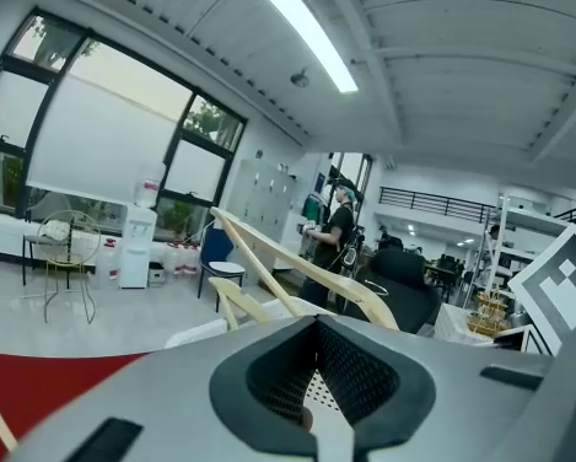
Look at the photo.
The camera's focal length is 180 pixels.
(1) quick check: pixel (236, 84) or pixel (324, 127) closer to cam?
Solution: Pixel (236, 84)
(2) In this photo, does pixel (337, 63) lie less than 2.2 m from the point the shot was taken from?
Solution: Yes
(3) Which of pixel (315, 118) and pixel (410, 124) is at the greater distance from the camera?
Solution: Pixel (315, 118)
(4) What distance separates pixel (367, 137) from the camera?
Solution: ~2.70 m
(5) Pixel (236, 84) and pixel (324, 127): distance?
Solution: ~1.63 m
